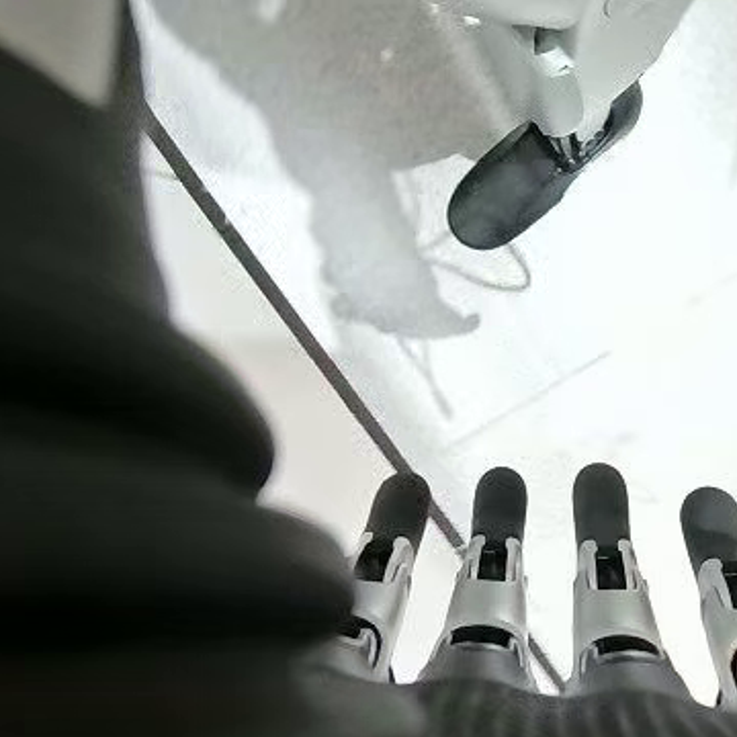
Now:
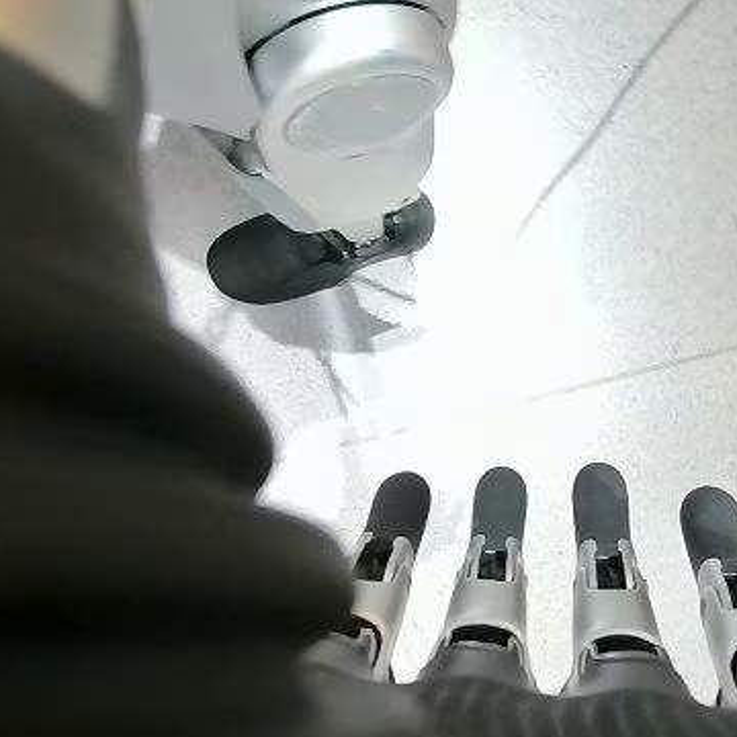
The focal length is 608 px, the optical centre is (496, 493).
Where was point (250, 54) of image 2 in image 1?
out of view
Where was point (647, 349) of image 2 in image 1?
out of view
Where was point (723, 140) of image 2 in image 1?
out of view
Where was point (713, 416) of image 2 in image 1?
out of view
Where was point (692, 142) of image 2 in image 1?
out of view
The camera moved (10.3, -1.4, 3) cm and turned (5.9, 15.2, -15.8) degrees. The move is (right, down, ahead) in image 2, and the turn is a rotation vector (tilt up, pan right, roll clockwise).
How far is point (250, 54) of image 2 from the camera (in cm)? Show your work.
In image 1: out of view, so can't triangulate
Depth ≈ 20.3 cm
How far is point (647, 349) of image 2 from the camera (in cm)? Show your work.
In image 1: out of view, so can't triangulate
Depth ≈ 54.0 cm
